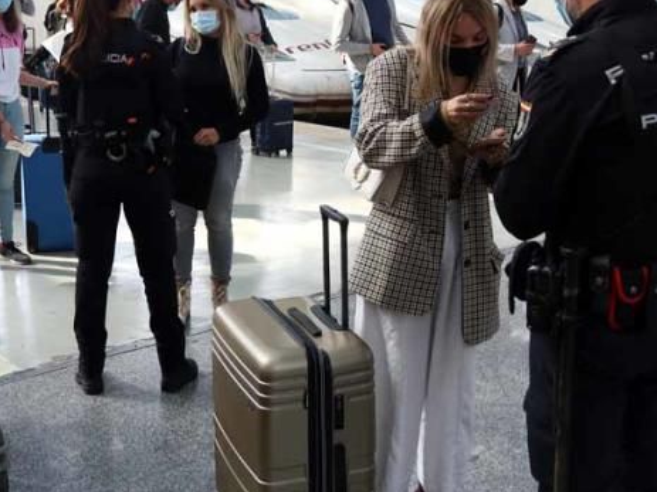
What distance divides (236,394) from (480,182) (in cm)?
86

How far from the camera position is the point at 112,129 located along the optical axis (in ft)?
11.7

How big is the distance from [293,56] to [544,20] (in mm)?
4127

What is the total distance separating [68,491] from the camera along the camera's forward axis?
3059mm

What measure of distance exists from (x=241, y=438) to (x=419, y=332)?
22.1 inches

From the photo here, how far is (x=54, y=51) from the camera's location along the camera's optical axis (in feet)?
14.0

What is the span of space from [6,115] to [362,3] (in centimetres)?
318

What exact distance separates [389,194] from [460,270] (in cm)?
28

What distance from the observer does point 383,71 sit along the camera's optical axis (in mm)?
2582

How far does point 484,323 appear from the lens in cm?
266

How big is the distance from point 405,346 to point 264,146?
6.15m

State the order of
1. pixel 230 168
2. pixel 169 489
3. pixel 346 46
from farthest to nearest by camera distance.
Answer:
pixel 346 46 > pixel 230 168 > pixel 169 489

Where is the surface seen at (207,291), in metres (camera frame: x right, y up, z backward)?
(-0.62, -0.23, -5.03)

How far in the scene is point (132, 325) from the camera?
4.54 meters

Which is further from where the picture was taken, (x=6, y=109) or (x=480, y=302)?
(x=6, y=109)

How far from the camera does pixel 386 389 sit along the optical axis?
2.69 meters

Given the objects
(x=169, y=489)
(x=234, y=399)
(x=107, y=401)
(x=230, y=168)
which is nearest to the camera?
(x=234, y=399)

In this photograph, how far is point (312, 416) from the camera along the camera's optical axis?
235 centimetres

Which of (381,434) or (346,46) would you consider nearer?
(381,434)

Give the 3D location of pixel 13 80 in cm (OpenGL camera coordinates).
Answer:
(-177, 93, -547)

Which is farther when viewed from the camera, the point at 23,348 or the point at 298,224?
the point at 298,224

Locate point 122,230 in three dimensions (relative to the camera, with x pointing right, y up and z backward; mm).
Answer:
(-1328, 102, -6299)

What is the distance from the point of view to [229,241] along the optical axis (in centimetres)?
451
